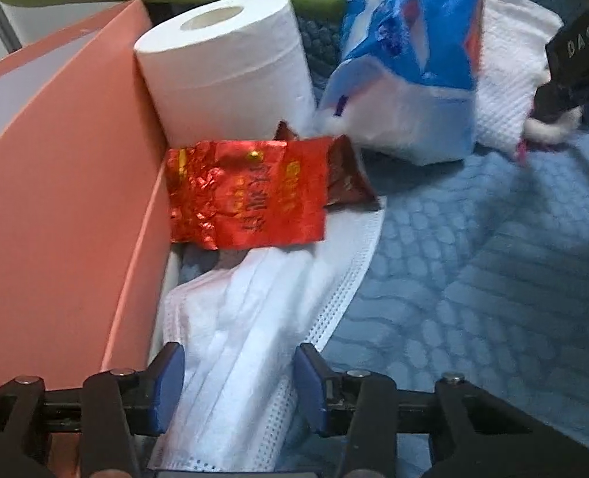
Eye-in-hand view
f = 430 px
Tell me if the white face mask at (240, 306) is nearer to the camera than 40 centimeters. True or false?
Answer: true
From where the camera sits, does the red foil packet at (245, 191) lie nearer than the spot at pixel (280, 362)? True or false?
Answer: false
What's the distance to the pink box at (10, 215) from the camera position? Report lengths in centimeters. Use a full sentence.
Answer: The estimated depth of the pink box at (10, 215) from the camera is 11.1 centimeters.
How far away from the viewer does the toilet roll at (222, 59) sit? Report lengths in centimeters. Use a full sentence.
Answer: The toilet roll at (222, 59) appears at a camera distance of 19.7 centimeters.
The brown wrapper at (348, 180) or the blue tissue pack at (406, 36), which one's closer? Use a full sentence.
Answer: Depth-wise, of the blue tissue pack at (406, 36) and the brown wrapper at (348, 180), the nearer is the blue tissue pack.
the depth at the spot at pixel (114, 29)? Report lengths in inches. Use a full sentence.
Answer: In camera coordinates, the spot at pixel (114, 29) has a depth of 8.0 inches.
